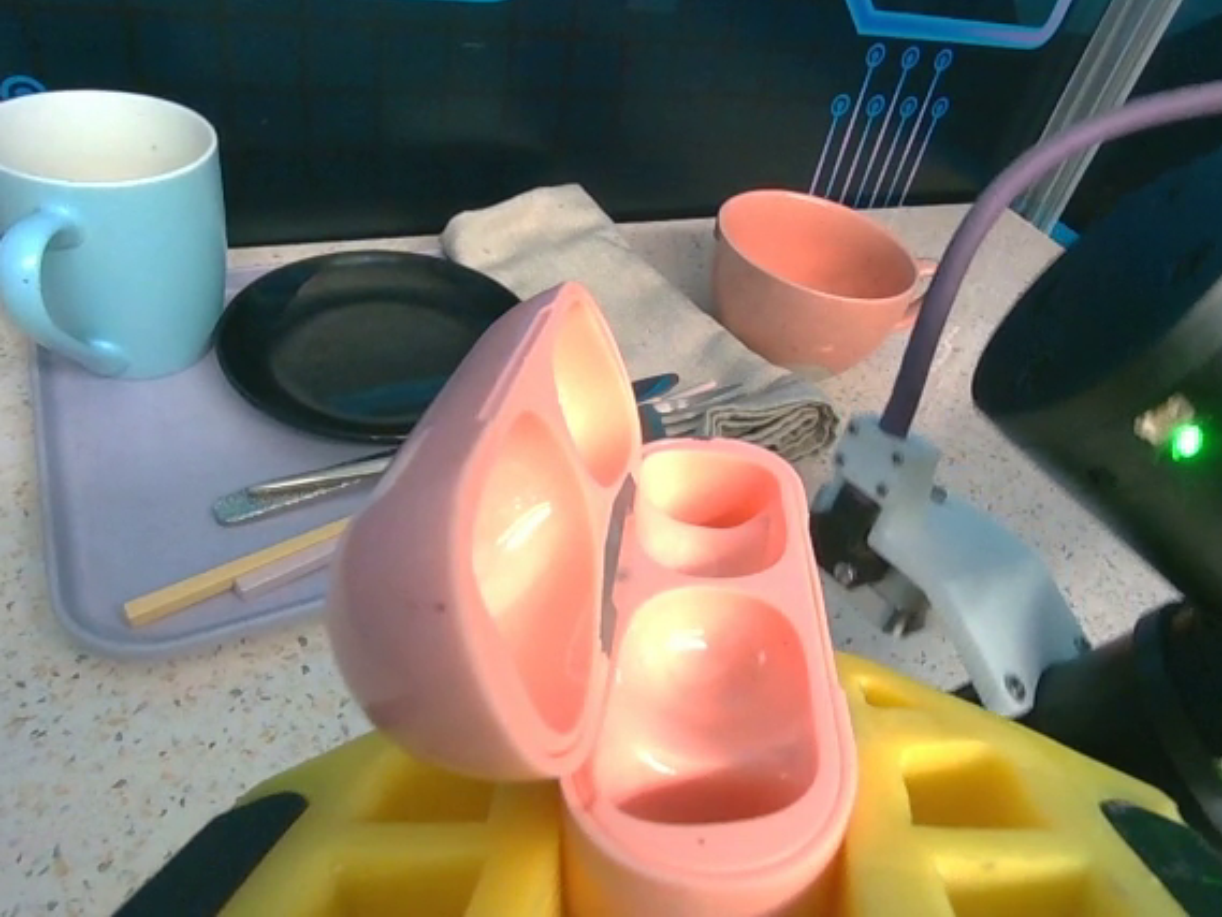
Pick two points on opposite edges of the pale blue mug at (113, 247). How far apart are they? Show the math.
Actual span ~ 12.1 cm
Edge pixels: (113, 93), (113, 374)
Span in pixels = 374 - 93 = 281 px
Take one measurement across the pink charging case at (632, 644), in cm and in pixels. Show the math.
Actual span ~ 4.3 cm
Edge pixels: (415, 430), (838, 848)
Span in pixels = sqrt((838 - 415)**2 + (848 - 430)**2) = 595 px
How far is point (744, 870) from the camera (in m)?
0.06
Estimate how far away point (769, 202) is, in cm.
49.7
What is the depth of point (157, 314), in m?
0.35
